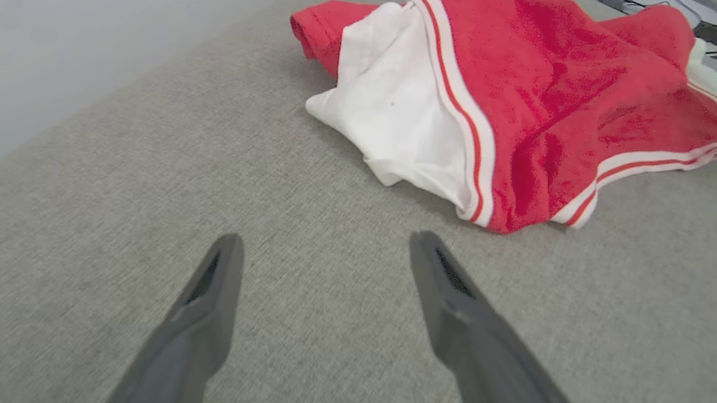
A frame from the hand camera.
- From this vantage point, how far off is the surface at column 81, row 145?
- The camera is 24.9 cm from the surface at column 81, row 145.
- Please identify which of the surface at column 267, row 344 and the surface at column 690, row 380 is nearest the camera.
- The nearer one is the surface at column 267, row 344.
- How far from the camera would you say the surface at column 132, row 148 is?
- 25.3 cm.
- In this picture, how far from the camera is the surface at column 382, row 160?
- That's 25.3 cm.
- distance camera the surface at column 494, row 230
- It's roughly 25.2 cm from the lens.
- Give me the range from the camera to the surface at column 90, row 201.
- It's 22.4 cm away.
